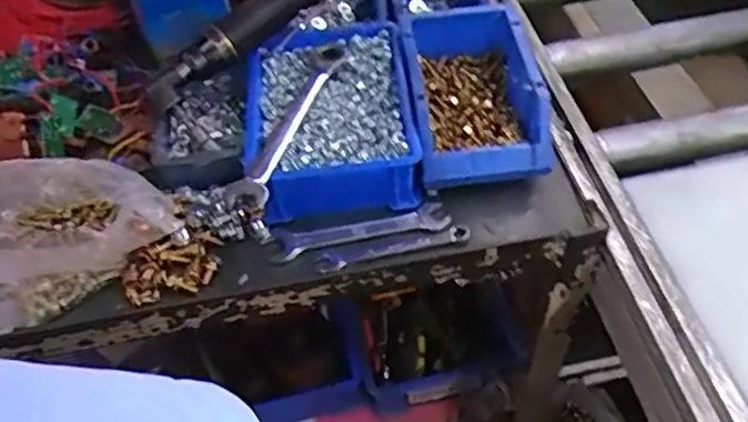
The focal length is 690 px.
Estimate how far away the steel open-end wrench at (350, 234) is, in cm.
59.1
